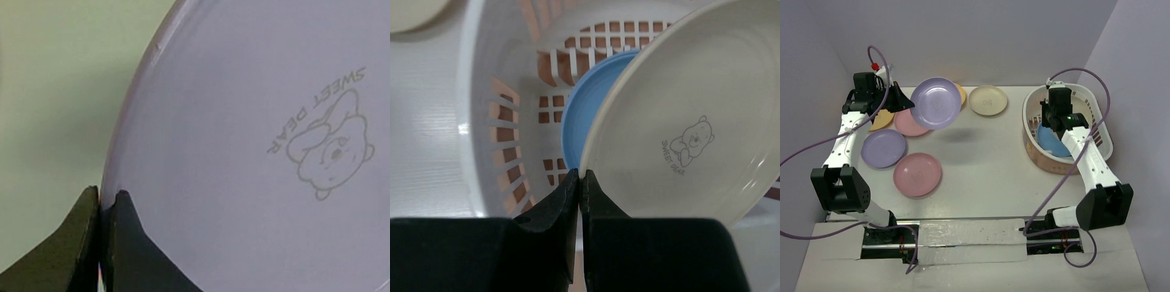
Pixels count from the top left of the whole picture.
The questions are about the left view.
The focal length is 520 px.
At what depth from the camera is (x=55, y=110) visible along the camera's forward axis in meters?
0.387

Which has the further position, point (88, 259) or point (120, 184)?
point (120, 184)

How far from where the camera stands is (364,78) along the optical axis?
0.610ft

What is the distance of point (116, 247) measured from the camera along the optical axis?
9.7 centimetres

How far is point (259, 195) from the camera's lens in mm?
185

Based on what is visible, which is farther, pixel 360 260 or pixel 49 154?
pixel 49 154

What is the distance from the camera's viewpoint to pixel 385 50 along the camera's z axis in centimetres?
18.5

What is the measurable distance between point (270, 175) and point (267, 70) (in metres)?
0.040

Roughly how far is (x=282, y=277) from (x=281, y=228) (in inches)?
0.86

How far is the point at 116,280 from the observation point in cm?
8.2

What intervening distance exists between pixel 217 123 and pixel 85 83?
0.264 metres

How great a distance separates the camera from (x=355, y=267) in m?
0.223

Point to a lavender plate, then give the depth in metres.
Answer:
(340, 80), 0.181 metres

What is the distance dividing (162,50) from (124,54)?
0.308 m

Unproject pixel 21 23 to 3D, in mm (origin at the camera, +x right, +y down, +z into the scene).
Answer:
(-131, -93, 373)

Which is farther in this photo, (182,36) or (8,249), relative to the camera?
(8,249)

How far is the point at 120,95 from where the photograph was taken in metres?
0.422

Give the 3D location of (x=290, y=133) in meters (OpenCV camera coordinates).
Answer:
(0.032, -0.004, 0.181)
